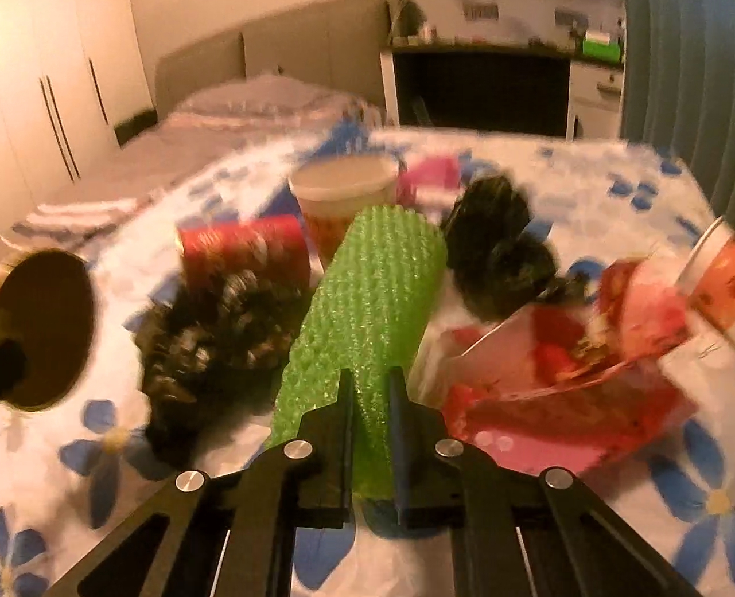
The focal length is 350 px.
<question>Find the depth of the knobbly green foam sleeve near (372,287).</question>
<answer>5 in</answer>
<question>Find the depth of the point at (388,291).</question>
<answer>5 in</answer>
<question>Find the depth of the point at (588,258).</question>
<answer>10 in</answer>
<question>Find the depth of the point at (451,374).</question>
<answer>6 in</answer>
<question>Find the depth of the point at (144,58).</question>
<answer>75 in</answer>
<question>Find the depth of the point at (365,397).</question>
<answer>4 in</answer>
